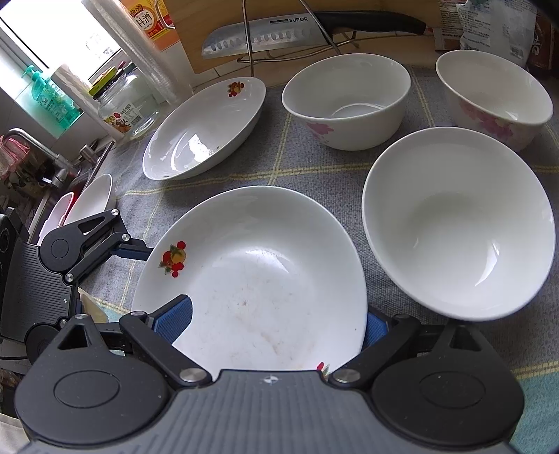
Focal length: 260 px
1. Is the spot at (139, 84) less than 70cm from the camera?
Yes.
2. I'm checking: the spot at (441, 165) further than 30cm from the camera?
No.
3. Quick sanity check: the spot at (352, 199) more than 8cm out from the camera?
Yes.
